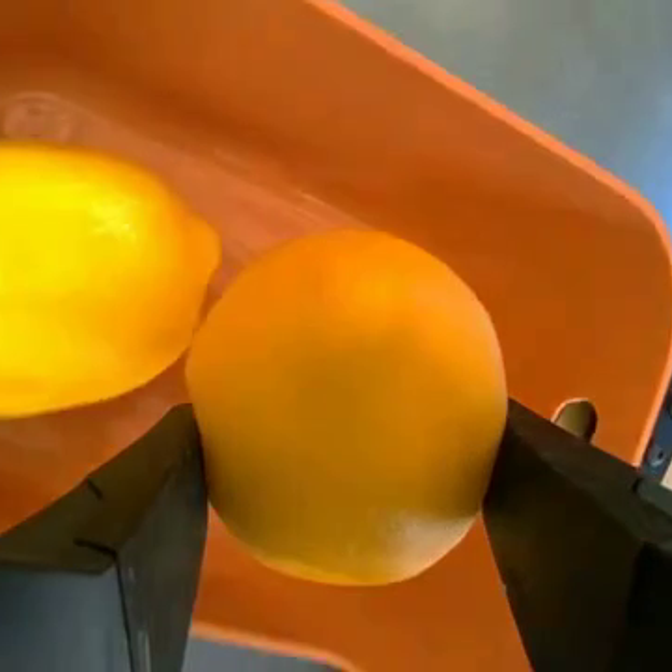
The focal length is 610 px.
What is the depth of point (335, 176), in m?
0.18
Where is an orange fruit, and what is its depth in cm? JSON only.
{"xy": [346, 404], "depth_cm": 8.4}
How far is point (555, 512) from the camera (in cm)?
7.4
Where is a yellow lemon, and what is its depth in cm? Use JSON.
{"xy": [6, 277], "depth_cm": 13.3}
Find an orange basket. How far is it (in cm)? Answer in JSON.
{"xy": [566, 223], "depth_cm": 15.5}
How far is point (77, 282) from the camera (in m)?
0.14
